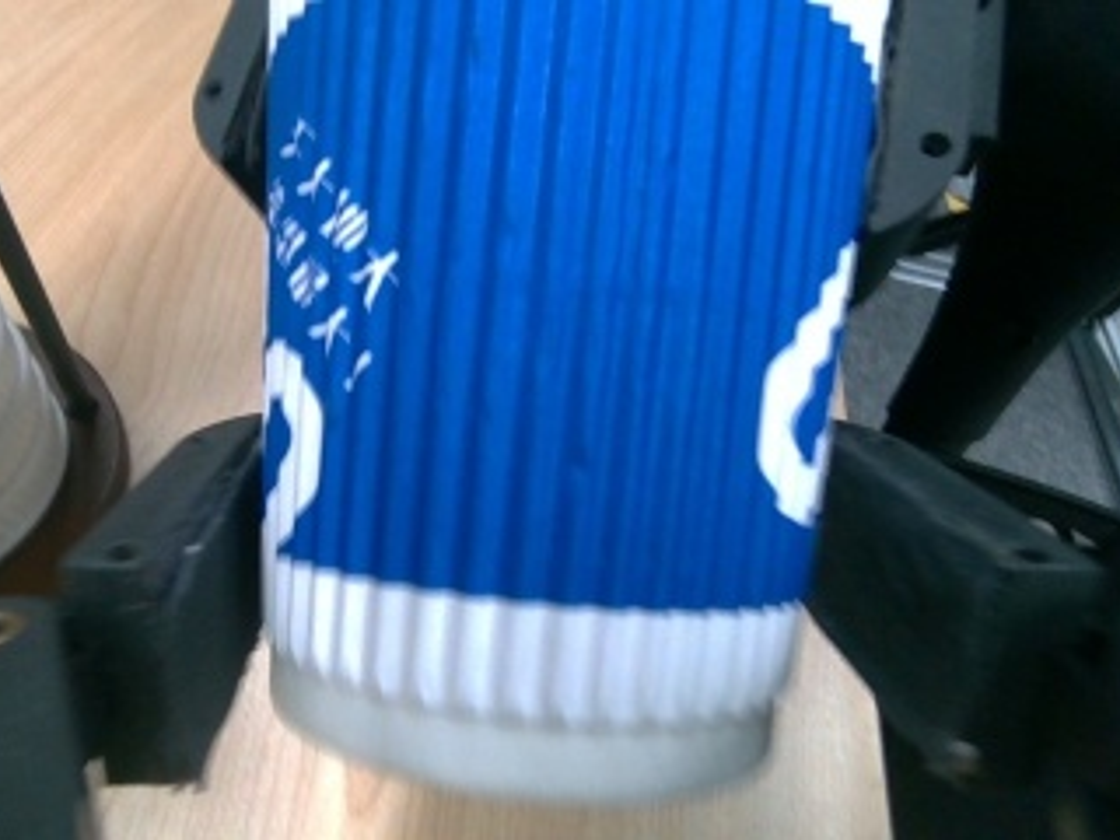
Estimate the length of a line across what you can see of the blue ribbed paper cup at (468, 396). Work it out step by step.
Real size ≈ 5.1 cm
Edges: (266, 394), (829, 402)
Size in the image = √((829 − 266)² + (402 − 394)²) = 563 px
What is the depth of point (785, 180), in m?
0.06
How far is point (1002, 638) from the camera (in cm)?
6.6
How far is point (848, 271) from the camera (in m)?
0.07
